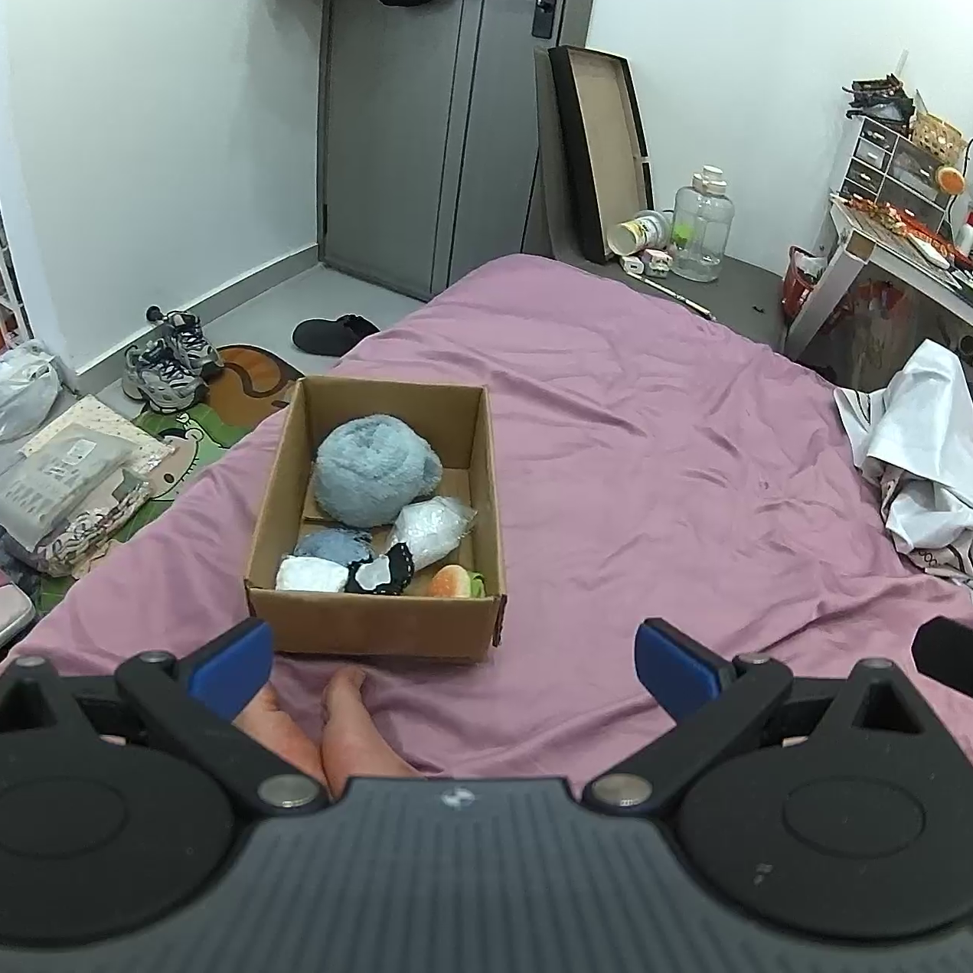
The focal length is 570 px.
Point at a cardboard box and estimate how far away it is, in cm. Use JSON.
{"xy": [380, 626], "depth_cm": 33.8}
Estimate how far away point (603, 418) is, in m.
0.578
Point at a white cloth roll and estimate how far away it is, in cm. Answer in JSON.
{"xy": [310, 573], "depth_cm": 36.4}
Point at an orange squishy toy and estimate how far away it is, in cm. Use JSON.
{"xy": [452, 581], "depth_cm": 37.7}
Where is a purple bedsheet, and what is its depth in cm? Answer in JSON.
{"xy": [654, 476], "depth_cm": 52.5}
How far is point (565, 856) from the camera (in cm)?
4.9
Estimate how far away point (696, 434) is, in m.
0.577
